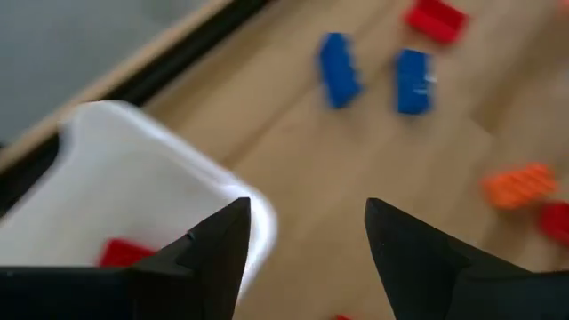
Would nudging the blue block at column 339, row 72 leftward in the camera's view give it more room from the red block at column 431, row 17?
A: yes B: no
A
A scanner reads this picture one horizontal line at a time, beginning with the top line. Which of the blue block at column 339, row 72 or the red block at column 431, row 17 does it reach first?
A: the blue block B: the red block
B
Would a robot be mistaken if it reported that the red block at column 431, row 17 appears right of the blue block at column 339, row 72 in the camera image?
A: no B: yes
A
